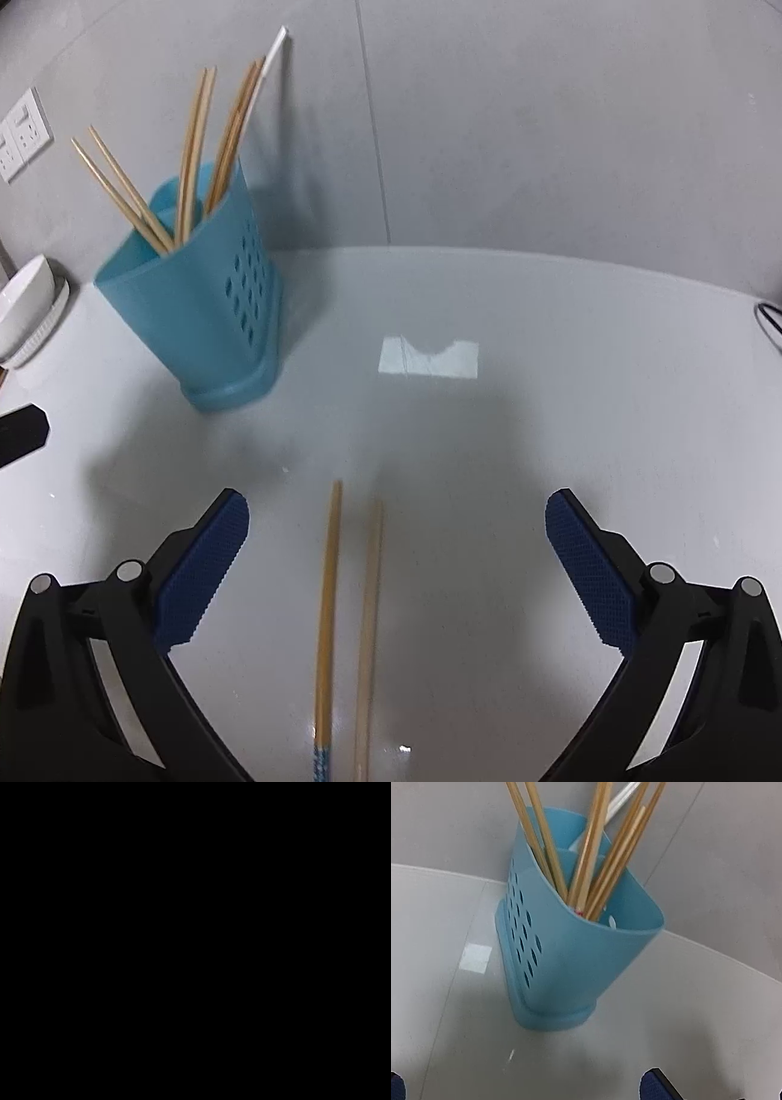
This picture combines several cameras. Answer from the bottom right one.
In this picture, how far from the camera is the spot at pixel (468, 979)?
25 cm
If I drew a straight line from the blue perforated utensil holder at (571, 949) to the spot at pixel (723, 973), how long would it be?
35 cm
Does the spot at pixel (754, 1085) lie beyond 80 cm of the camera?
No
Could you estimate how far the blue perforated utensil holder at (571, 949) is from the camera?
18 cm
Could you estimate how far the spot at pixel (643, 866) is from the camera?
35 cm
